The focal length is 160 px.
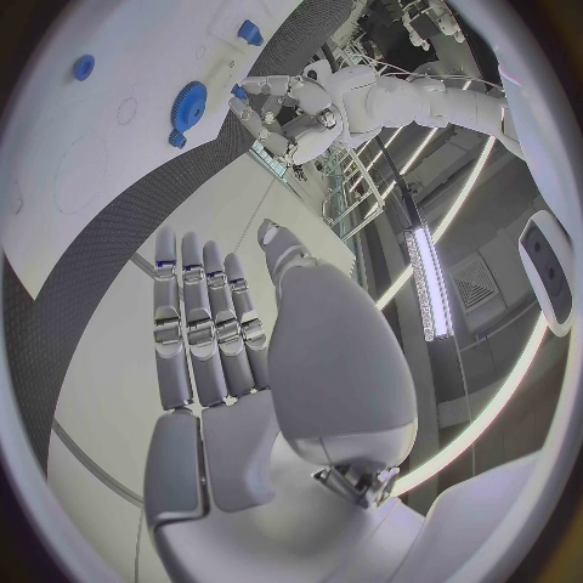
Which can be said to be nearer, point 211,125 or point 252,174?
point 211,125

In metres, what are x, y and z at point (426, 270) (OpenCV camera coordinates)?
(0.549, -0.065, 0.499)

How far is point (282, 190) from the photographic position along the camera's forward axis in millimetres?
1113

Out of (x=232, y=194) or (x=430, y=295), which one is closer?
(x=430, y=295)

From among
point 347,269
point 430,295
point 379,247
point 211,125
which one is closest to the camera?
point 211,125

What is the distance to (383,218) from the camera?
8.638ft

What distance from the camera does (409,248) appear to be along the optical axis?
0.544 meters

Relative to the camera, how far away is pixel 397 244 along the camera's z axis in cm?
231.3

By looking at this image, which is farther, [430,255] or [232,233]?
[232,233]

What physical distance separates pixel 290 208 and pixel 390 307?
199.2cm

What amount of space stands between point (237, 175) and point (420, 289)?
115.7 centimetres

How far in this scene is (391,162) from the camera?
0.535 meters

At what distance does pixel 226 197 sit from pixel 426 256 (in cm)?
112.0

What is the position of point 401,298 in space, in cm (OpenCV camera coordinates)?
(169.6, 8.6, 206.8)

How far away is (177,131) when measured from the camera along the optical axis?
14.9cm

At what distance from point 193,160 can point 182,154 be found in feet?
0.175

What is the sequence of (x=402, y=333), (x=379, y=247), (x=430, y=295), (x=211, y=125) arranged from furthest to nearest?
(x=379, y=247)
(x=402, y=333)
(x=430, y=295)
(x=211, y=125)

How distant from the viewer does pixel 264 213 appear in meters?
1.073

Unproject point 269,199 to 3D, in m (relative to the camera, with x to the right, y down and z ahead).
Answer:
(-0.124, -0.514, 1.079)

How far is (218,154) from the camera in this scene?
1.137 ft

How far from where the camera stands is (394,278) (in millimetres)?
2252

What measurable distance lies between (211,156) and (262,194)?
79.2 cm

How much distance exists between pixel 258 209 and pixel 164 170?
36.04 inches
